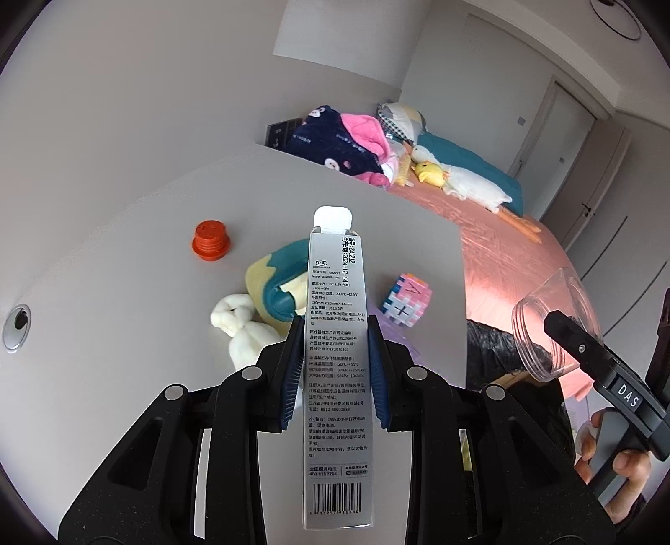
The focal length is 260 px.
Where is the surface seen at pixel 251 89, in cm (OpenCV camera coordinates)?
(-17.1, -35.8, 41.1)

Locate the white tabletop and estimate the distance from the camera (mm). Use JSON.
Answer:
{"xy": [126, 259], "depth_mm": 223}

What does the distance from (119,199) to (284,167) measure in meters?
0.31

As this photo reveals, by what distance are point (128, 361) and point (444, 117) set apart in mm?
3130

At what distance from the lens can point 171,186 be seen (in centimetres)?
33.9

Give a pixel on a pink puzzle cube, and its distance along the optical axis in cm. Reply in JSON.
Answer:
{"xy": [407, 298], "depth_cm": 24.7}

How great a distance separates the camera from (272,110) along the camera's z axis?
1.717ft

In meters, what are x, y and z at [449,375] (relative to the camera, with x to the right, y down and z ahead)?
(0.118, 0.114, 0.236)

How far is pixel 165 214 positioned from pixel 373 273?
29.2 cm

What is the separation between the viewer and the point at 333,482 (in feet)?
0.23

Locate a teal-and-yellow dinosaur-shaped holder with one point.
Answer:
(276, 280)

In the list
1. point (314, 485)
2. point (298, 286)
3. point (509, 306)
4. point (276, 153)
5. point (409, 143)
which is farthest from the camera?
point (409, 143)

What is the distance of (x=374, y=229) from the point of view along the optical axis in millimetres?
389

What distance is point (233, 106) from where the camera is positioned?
15.57 inches

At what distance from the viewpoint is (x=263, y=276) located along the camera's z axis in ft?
0.72

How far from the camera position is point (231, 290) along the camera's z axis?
0.797 ft

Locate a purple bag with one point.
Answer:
[392, 330]

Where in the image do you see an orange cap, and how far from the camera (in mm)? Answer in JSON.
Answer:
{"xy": [210, 240], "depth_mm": 241}

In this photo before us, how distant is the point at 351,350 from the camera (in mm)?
104

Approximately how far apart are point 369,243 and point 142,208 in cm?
33.5

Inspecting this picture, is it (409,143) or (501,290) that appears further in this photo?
(409,143)

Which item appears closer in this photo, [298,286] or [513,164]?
[298,286]

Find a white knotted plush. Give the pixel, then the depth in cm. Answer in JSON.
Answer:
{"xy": [240, 325], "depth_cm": 19.4}
